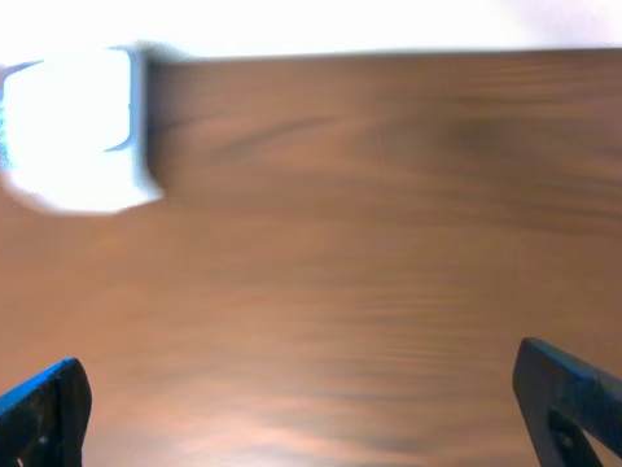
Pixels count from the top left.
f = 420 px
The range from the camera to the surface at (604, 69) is 362 mm.
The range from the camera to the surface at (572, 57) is 367 mm.
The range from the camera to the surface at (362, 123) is 379 mm.
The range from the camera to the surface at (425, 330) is 335 mm.
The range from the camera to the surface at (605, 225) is 336 mm.
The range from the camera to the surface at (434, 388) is 326 mm.
